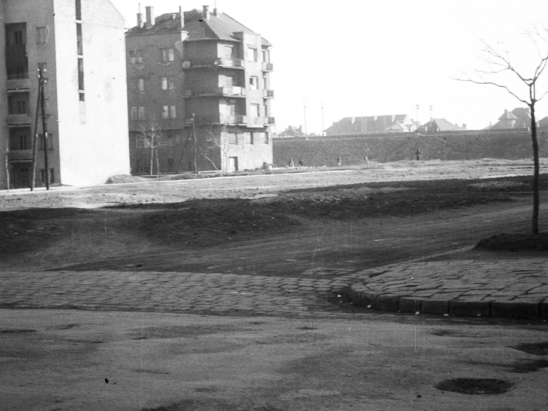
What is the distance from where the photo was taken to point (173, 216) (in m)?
23.3

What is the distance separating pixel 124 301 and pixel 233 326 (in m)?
2.71

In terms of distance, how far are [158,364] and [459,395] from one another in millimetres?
2468

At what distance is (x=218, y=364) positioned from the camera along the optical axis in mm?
7266

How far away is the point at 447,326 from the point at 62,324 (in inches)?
153

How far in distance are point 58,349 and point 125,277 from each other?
19.6ft

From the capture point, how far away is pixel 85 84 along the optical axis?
7358cm

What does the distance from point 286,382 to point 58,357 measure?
2.24 m

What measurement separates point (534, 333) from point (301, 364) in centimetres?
244

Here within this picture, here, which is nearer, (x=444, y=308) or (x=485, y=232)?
(x=444, y=308)

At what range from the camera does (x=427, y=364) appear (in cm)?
706

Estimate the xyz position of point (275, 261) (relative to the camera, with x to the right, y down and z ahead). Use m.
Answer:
(0.02, 0.94, 16.02)

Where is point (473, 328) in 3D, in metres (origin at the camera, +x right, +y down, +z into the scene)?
(1.86, 1.14, 8.89)

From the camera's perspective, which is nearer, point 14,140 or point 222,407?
point 222,407

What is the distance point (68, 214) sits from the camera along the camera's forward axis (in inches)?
996

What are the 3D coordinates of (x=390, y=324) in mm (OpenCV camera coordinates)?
(1134, 1155, 9252)

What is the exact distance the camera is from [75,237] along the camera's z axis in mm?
21155

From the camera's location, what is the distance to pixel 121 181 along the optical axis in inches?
2841

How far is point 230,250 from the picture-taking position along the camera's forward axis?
18306 mm

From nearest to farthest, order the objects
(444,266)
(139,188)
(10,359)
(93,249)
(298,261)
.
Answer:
(10,359) < (444,266) < (298,261) < (93,249) < (139,188)

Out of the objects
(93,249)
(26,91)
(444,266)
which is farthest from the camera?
(26,91)

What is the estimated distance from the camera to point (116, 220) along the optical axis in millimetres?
23482

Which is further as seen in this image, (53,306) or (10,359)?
(53,306)
